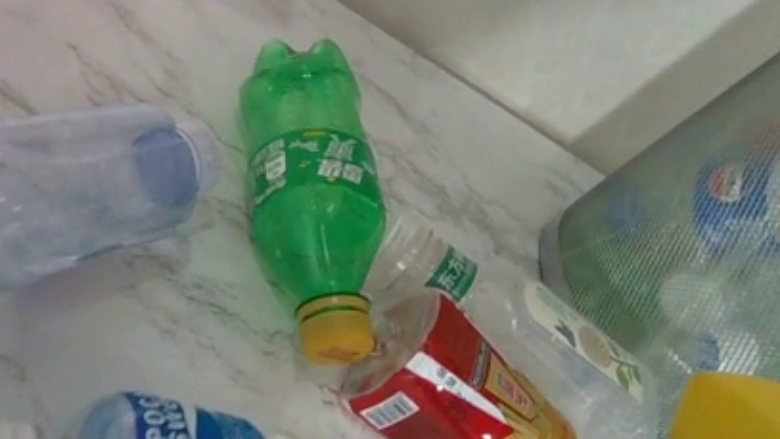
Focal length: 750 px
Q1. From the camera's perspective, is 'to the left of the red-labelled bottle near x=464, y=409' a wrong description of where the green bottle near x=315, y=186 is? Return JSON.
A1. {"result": "no"}

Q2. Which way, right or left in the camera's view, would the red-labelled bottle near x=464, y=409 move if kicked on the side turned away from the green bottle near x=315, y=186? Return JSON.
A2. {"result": "left"}

